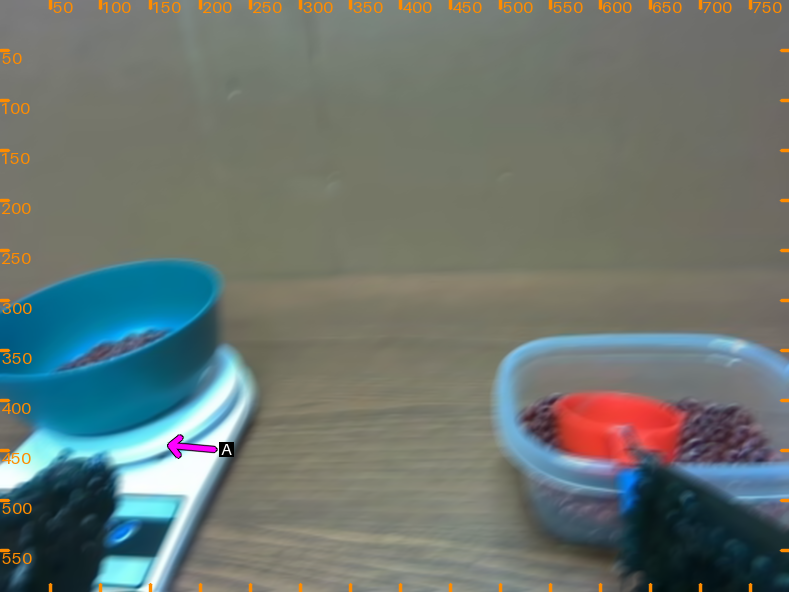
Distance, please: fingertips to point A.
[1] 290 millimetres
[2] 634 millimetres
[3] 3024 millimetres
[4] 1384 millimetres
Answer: 1
